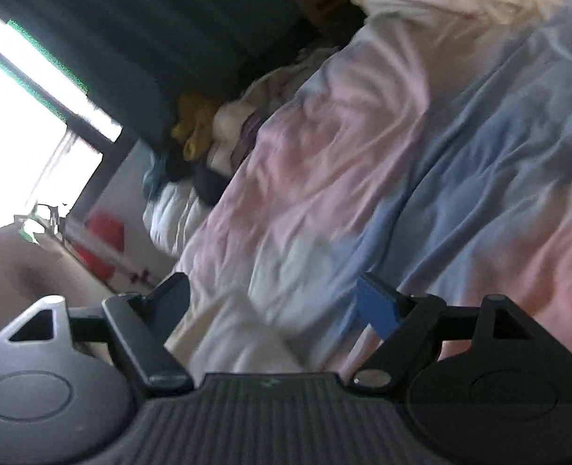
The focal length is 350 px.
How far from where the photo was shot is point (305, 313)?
1.117ft

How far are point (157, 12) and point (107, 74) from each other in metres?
0.387

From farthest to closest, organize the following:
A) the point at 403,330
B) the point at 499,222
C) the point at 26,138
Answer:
the point at 26,138, the point at 499,222, the point at 403,330

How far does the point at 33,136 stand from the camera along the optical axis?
4.797ft

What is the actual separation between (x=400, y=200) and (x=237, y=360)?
21.7cm

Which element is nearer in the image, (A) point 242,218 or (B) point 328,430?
(B) point 328,430

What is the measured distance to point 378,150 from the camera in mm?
402

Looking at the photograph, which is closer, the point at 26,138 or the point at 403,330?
the point at 403,330

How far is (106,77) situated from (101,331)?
5.119 feet

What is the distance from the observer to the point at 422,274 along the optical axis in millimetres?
261

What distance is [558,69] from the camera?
0.246 meters

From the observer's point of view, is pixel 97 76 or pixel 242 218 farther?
pixel 97 76

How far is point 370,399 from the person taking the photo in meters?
0.055

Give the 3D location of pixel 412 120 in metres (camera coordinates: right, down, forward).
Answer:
(0.153, -0.131, 0.386)

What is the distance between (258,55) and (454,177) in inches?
58.93

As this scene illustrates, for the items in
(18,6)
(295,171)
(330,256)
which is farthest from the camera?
(18,6)

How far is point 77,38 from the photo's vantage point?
1.190 meters

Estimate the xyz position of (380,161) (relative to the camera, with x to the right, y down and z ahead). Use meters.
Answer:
(0.110, -0.080, 0.390)

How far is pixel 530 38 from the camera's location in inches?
11.50

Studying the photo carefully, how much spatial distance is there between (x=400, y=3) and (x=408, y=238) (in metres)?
0.519

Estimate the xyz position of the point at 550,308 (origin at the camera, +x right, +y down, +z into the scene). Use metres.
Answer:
(0.165, 0.052, 0.169)

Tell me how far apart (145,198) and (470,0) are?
1400 millimetres

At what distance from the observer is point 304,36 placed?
1535 millimetres
